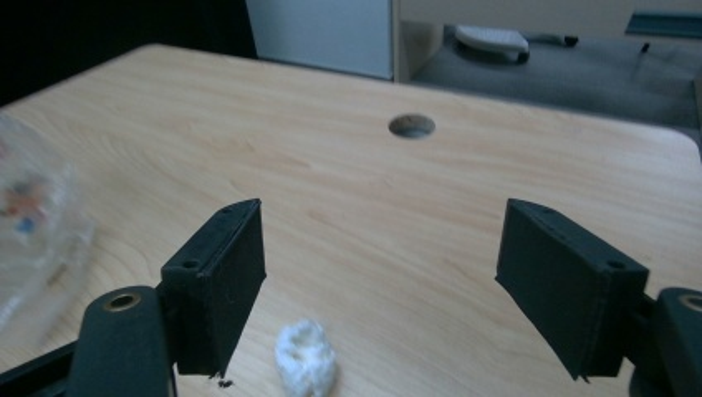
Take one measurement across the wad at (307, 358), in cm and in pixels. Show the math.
Real size ≈ 3.2 cm
Endpoints: (275, 358), (335, 358)
Apparent size = 335 - 275 = 60 px
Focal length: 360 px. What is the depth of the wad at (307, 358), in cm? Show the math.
Distance from the camera = focal length * real size / apparent size = 360 * 3.2 / 60 = 19.2 cm
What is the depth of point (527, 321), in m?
0.218
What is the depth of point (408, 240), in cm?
27.2
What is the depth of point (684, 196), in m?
0.281
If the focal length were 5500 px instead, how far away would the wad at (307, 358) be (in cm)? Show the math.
Distance from the camera = focal length * real size / apparent size = 5500 * 3.2 / 60 = 293.3 cm
